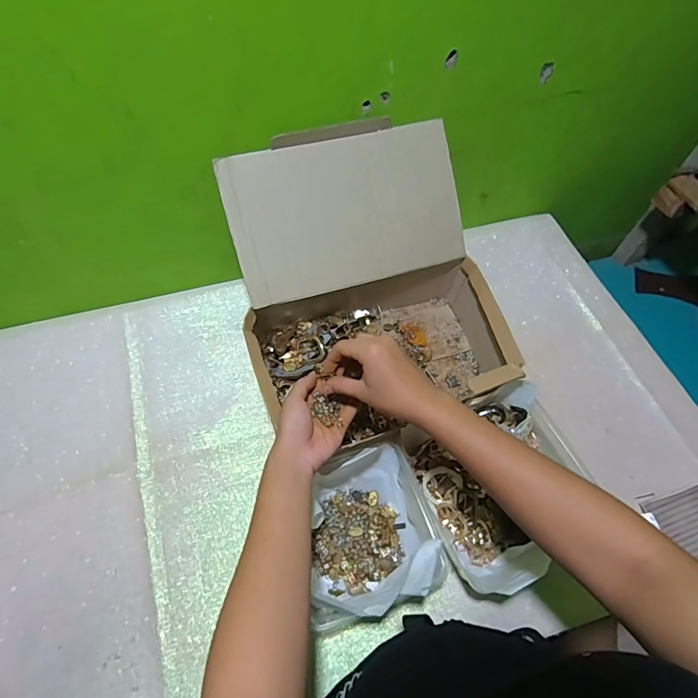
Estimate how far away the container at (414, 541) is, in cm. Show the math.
Edge pixels: (383, 442), (382, 617)
Physical size ~ 19.8 cm
Size in the image = sqrt((383 - 382)**2 + (617 - 442)**2) = 175 px
Focal length ~ 440 px
Distance from the camera = focal length * physical size / size in the image = 440 * 19.8 / 175 = 49.8 cm
